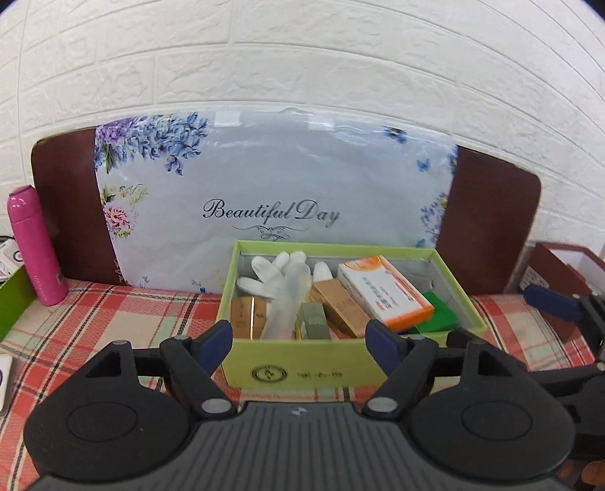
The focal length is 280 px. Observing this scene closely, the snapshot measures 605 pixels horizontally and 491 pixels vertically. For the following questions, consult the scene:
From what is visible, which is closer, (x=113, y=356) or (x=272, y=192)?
(x=113, y=356)

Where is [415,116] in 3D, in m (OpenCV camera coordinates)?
(0.152, -0.181, 0.310)

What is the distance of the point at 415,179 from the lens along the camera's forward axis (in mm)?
331

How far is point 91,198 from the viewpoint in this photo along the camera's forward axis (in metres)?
0.32

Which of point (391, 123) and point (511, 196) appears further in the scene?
point (511, 196)

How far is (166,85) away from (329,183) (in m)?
0.24

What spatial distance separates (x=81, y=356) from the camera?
263 mm

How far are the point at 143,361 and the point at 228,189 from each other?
273 mm

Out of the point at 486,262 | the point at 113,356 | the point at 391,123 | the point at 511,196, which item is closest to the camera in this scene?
the point at 113,356

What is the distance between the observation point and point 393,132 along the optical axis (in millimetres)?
303

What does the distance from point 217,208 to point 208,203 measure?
0.01 meters

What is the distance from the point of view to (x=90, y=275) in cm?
39.0

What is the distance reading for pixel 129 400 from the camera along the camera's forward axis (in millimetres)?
55

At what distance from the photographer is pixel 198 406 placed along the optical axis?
59mm

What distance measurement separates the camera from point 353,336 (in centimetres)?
25.9

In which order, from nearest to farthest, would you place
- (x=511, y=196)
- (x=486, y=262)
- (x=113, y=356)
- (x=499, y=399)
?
(x=499, y=399)
(x=113, y=356)
(x=511, y=196)
(x=486, y=262)

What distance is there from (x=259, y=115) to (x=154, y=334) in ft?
0.98

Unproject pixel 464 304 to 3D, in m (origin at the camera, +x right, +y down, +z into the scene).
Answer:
(0.197, 0.058, 0.288)

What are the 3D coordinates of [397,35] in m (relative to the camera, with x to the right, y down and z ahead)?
(0.123, -0.274, 0.252)

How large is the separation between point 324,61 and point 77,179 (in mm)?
375

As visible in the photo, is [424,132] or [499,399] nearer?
[499,399]

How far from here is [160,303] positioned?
37.0 centimetres

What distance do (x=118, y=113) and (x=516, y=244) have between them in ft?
2.17
